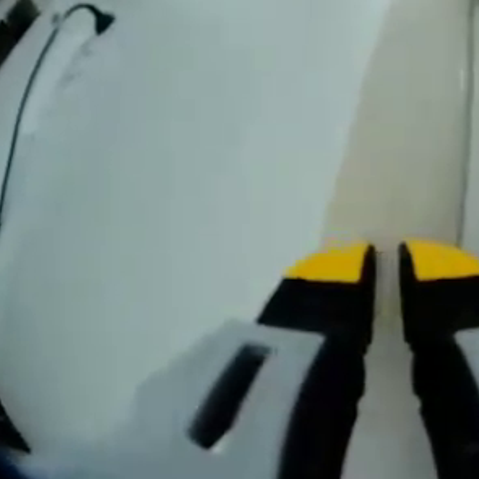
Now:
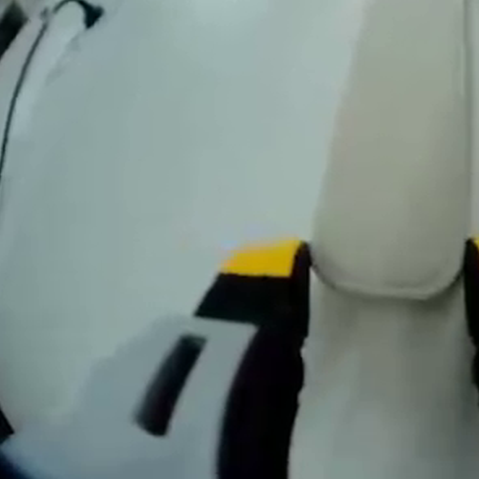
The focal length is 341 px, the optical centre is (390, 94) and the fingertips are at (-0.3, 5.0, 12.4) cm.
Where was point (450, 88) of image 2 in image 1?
[452, 120]
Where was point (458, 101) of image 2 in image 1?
[458, 131]
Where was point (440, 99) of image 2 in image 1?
[443, 132]
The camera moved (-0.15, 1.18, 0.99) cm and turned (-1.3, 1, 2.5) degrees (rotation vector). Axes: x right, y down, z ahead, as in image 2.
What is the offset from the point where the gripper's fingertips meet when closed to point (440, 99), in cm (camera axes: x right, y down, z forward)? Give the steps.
In image 1: (443, 132)
Lens distortion: small
Corrected for the turn = (443, 132) rotated by (1.3, -1, -2.5) degrees = (438, 122)
Parallax in y = 122 - 99 = 23 px
Pixels from centre = 122 - 94 = 28 px
Depth = (focal length × move down - pixels from centre × move ahead) / parallax = (341 × 1.18 - 28 × 0.99) / 23 = (402.38 - 27.72) / 23 = 374.66 / 23 = 16.3 cm
Right of the camera = (x - centre x) × depth / focal length = (440 - 390) × 16.3 / 341 = 2.4 cm
Down from the camera = (y - centre y) × depth / focal length = (99 - 94) × 16.3 / 341 = 0.2 cm
From the fingertips = (right, down, depth) - fingertips = (2.4, 0.2, 16.3) - (-0.3, 5.0, 12.4) = (2.7, -4.8, 3.9) cm
Would closing now pinch that exact spot? no
